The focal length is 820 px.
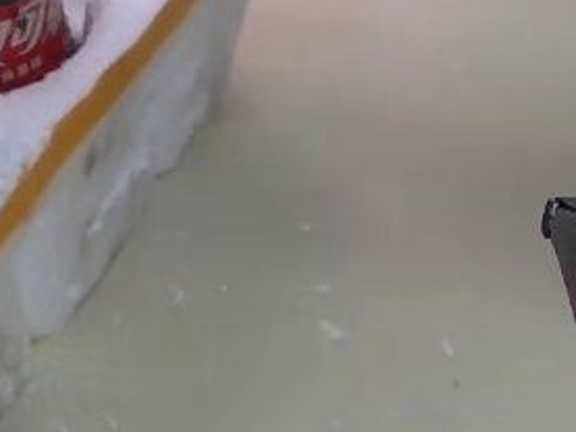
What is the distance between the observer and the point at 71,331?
27.6cm

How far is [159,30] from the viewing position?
0.800 ft

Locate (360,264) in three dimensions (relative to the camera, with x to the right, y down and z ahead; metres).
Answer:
(0.026, 0.017, 0.309)

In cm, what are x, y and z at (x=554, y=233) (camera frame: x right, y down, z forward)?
(3.3, 0.2, 10.7)

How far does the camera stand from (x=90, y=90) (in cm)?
21.8

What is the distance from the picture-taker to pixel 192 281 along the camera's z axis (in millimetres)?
295

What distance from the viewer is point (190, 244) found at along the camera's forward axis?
30.5 centimetres

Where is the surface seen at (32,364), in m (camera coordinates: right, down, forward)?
(-0.084, 0.049, 0.266)

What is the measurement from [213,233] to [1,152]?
119 millimetres

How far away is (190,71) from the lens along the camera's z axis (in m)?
0.29

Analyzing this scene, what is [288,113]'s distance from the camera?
352 mm

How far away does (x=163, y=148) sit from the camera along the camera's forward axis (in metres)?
0.30

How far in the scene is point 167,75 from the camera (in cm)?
27.1

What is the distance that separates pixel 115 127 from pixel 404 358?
12.5 centimetres
